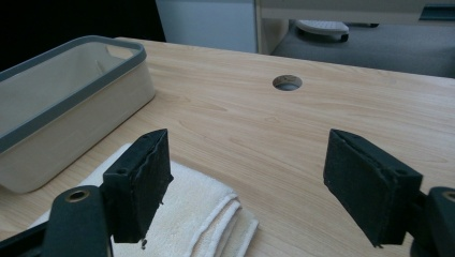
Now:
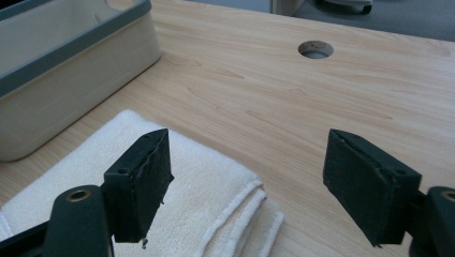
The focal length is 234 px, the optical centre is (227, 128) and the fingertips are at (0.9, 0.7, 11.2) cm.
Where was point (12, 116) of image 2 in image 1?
[31, 153]
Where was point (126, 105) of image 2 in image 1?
[126, 139]
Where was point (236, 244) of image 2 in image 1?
[217, 244]
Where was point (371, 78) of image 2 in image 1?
[333, 105]
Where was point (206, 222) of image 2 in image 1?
[193, 228]
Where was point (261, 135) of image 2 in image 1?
[241, 158]
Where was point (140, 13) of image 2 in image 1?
[137, 61]
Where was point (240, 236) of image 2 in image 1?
[220, 237]
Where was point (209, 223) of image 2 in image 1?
[196, 229]
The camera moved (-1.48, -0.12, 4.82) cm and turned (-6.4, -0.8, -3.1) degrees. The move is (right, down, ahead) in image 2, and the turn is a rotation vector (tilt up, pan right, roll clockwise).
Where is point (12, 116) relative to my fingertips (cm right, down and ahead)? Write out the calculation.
Same point in image 1: (31, 153)
Lens distortion: small
Without the rotation = (31, 153) rotated by (6.4, 0.8, 3.1) degrees = (37, 116)
Parallax in x = 37 - 12 = 25 px
Pixels from centre = 37 - 227 = -190 px
Depth = (focal length * move right - pixels from centre * move ahead) / parallax = (234 * (-1.48) - (-190) * 4.82) / 25 = (-346.32 - (-915.8)) / 25 = 569.48 / 25 = 22.8 cm
Right of the camera ~ -21.1 cm
Down from the camera ~ -1.2 cm
Offset = (right, down, depth) - fingertips = (-21.1, -1.2, 22.8) - (0.9, 0.7, 11.2) = (-22.0, -1.9, 11.6) cm
Between the fingers? no
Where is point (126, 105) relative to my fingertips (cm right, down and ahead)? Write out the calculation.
Same point in image 1: (126, 139)
Lens distortion: small
Without the rotation = (126, 139) rotated by (6.4, 0.8, 3.1) degrees = (130, 107)
Parallax in x = 130 - 126 = 4 px, too small to triangulate
Estimated depth ~ 30.0 cm
Right of the camera = (x - centre x) * depth / focal length = (126 - 227) * 30.0 / 234 = -12.9 cm
Down from the camera = (y - centre y) * depth / focal length = (105 - 128) * 30.0 / 234 = -2.9 cm
Offset = (right, down, depth) - fingertips = (-12.9, -2.9, 30.0) - (0.9, 0.7, 11.2) = (-13.8, -3.6, 18.8) cm
Between the fingers? no
